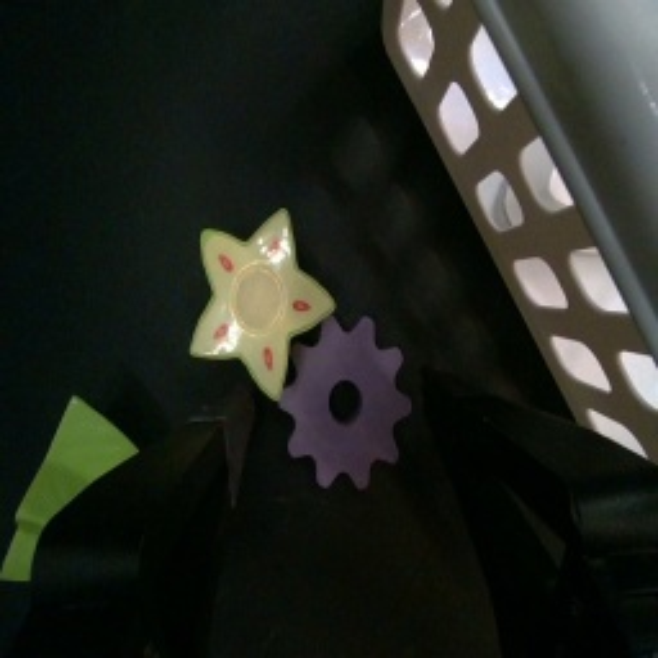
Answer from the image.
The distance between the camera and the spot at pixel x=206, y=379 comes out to 16.2 cm.
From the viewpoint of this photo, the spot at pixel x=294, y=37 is 16.8 cm away.
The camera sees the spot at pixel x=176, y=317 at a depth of 16.2 cm.
